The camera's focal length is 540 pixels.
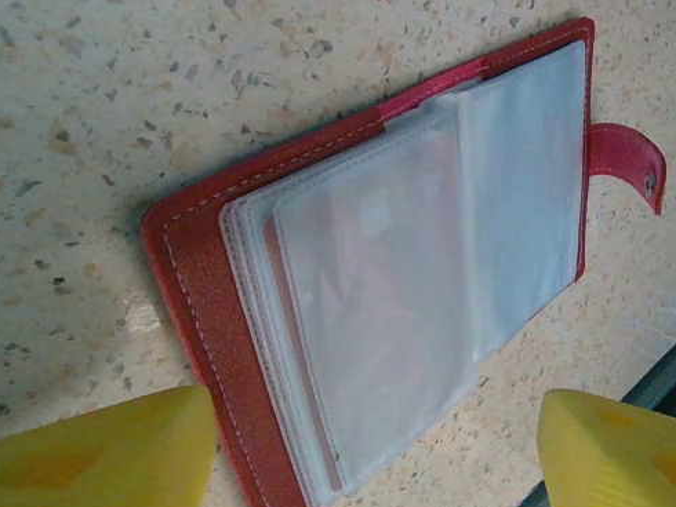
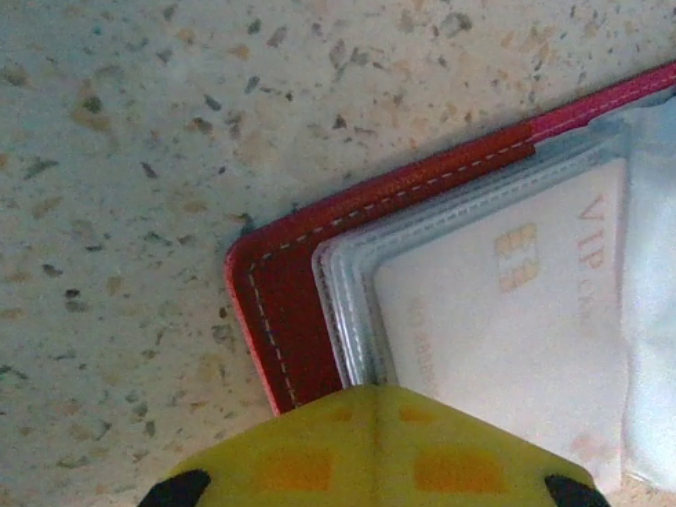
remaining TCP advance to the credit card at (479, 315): 0.9 cm.
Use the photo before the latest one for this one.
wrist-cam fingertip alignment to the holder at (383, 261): Right by 0.1 cm, up by 0.5 cm.
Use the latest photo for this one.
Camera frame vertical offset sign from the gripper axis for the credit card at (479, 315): Up.
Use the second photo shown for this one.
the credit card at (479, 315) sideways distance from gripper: Right by 1.8 cm.
